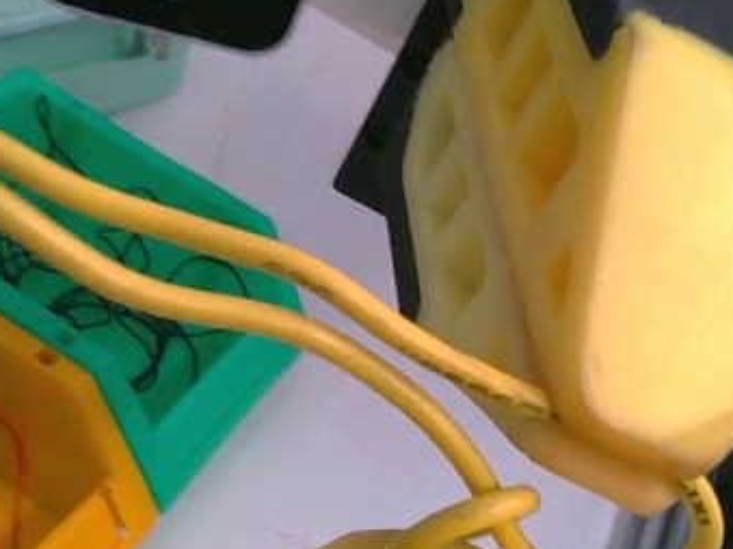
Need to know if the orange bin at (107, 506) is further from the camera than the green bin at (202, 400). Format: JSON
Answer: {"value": false}
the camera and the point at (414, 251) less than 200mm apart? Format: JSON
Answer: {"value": true}
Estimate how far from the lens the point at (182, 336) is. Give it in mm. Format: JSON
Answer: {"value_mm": 412}
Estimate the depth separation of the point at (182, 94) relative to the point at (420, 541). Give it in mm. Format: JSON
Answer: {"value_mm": 482}
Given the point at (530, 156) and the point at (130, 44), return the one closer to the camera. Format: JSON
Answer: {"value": "point at (530, 156)"}
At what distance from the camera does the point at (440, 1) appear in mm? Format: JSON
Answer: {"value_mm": 129}
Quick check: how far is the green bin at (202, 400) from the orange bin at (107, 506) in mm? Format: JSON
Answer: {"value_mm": 61}
